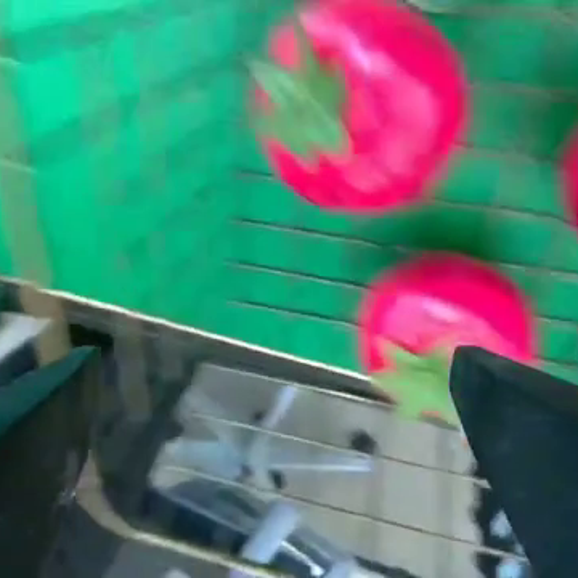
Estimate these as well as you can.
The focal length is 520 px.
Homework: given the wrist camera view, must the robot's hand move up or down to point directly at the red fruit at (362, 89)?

Needs to go up.

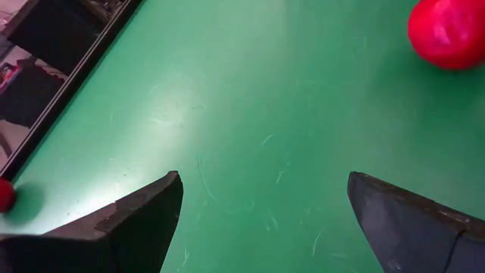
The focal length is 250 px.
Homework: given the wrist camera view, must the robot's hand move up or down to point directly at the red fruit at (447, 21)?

Needs to go up.

